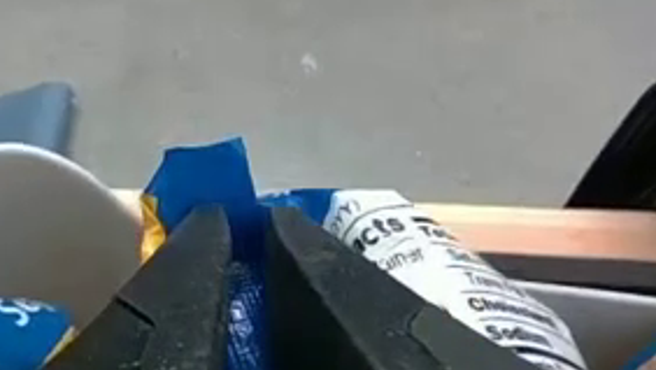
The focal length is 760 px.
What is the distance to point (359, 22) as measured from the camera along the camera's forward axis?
135.6 centimetres

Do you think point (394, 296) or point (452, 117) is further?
point (452, 117)

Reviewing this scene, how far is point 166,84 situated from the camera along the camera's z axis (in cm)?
124.6

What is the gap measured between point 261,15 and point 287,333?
130.4 cm

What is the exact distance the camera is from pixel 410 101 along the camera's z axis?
126.8 cm

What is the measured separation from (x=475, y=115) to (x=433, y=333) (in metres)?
1.22

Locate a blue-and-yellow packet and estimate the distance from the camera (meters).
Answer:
(215, 208), 0.099 meters

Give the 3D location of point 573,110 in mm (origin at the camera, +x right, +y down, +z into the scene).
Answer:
(379, -122, 1286)

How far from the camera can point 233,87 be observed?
4.124ft

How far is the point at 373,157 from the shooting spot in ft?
3.96

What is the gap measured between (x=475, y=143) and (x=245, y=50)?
406mm

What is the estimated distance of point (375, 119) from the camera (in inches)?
49.01

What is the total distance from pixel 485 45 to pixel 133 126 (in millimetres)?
612

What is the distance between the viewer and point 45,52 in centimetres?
126.7

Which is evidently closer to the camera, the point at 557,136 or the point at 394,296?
the point at 394,296

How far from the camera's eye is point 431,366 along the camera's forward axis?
0.222ft

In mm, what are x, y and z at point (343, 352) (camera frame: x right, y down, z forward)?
(1, 15, 73)
